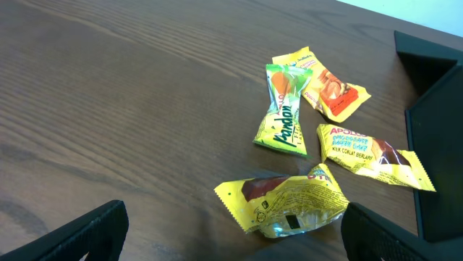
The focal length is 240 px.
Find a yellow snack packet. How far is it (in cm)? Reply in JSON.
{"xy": [283, 206], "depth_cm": 18.1}
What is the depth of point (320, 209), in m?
0.182
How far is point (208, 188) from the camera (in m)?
0.217
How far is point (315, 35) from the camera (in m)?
0.406
